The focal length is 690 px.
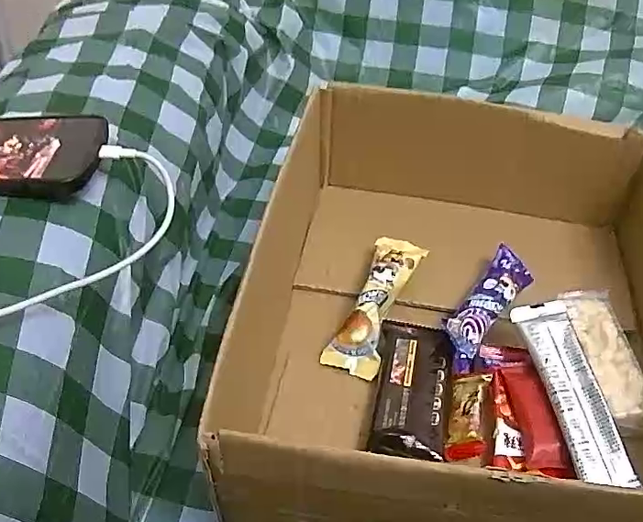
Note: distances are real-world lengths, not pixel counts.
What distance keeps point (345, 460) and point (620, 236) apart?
1.233ft

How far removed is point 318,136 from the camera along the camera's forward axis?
54.8 centimetres

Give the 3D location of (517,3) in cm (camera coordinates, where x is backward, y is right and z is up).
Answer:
(-71.2, 21.5, 29.7)

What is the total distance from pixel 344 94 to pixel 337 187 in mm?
91

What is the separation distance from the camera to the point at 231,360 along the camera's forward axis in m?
0.344

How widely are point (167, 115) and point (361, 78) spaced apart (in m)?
0.303

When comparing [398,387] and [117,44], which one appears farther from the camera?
[117,44]

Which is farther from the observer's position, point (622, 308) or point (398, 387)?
point (622, 308)

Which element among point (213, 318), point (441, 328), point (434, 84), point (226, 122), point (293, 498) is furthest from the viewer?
point (434, 84)

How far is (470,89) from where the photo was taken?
0.714 m

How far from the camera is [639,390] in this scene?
400mm

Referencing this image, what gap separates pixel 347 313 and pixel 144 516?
20.0cm

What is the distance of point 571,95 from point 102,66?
1.481 ft

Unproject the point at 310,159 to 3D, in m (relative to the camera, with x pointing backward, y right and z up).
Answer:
(-0.534, -0.009, 0.080)

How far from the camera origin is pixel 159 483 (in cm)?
40.9

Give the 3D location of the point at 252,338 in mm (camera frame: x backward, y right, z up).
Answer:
(-387, -39, -44)

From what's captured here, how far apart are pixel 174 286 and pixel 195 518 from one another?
0.550 feet

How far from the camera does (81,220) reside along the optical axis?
39.7 cm

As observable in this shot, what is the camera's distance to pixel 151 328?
454 millimetres

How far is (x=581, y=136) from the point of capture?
0.517 metres

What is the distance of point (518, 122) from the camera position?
524mm

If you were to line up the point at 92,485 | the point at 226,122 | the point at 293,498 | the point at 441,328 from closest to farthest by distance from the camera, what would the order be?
1. the point at 293,498
2. the point at 92,485
3. the point at 441,328
4. the point at 226,122

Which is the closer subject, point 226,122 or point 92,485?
point 92,485
